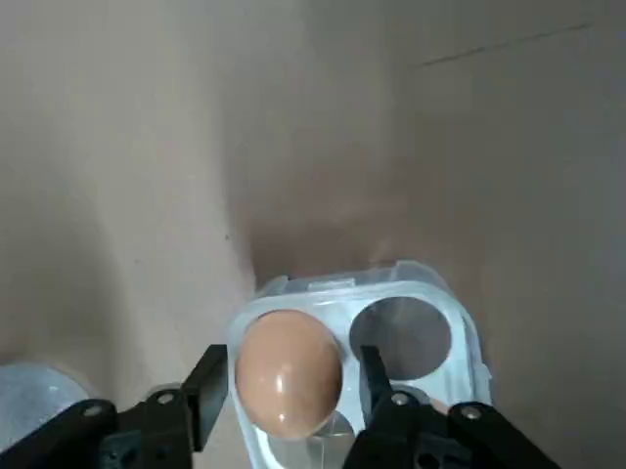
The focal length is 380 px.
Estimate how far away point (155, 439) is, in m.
0.08
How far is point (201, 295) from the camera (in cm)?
19.5
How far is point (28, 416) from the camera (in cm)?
19.5
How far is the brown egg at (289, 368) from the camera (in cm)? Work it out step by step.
Physical size: about 4.6 cm
Opposite edges: (289, 310), (289, 438)
Apparent size = 438 - 310 = 128 px
Distance = focal length * physical size / apparent size = 380 * 4.6 / 128 = 13.7 cm
